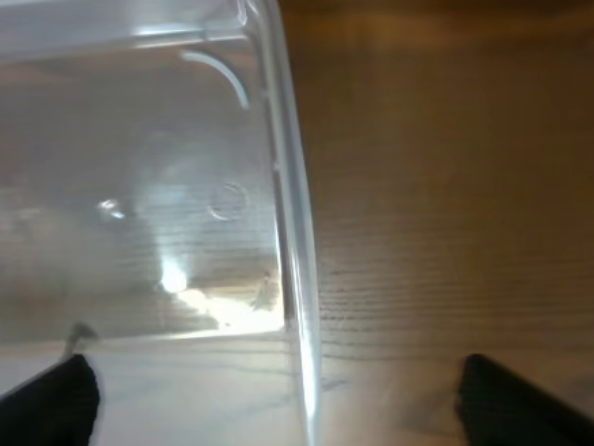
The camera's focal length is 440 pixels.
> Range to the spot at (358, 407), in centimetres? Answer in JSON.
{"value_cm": 27.2}
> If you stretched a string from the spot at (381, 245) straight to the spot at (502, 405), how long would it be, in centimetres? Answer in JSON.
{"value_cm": 16.2}
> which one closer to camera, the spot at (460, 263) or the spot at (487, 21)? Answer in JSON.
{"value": "spot at (487, 21)"}
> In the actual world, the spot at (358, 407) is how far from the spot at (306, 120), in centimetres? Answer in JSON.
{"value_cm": 17.6}
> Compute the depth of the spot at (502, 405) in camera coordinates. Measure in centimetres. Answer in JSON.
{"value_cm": 7.8}
